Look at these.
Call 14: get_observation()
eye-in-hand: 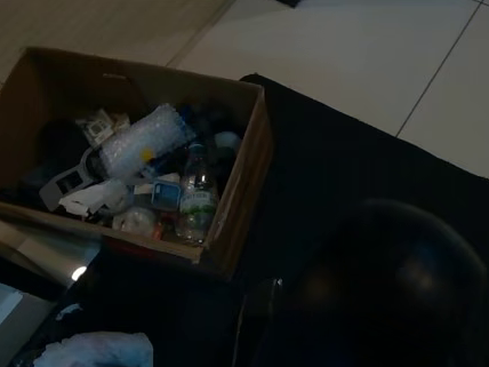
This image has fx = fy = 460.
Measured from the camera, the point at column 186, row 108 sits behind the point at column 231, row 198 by 11 cm.
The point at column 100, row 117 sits 82 cm from the camera.
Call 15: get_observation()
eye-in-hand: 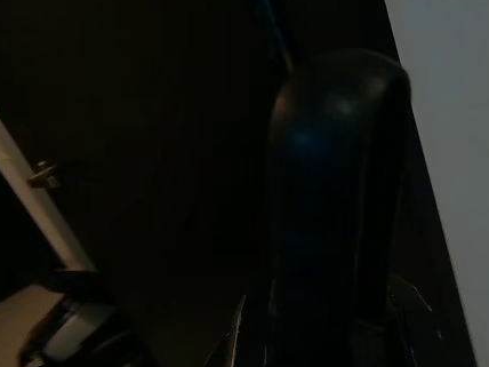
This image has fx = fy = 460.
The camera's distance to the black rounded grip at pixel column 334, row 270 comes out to 6 cm.
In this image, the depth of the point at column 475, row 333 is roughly 60 cm.
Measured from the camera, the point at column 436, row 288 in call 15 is 56 cm away.
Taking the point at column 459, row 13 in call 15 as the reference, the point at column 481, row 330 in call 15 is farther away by 10 cm.
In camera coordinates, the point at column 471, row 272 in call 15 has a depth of 58 cm.
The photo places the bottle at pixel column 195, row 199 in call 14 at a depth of 64 cm.
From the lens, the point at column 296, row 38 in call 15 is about 53 cm away.
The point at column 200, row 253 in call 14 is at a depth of 55 cm.
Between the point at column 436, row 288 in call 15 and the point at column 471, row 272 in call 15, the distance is 6 cm.
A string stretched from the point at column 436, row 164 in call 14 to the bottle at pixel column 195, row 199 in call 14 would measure 38 cm.
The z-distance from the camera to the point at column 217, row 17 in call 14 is 94 cm.
